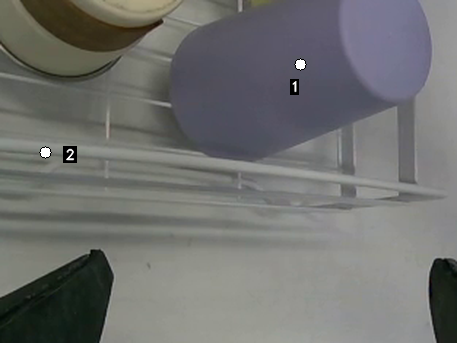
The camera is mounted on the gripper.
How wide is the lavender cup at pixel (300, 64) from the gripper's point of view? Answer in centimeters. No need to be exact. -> 7 cm
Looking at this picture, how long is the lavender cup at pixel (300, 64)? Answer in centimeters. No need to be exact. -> 15 cm
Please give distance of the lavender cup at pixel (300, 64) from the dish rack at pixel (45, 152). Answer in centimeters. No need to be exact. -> 12 cm
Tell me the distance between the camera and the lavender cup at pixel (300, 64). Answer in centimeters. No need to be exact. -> 25 cm
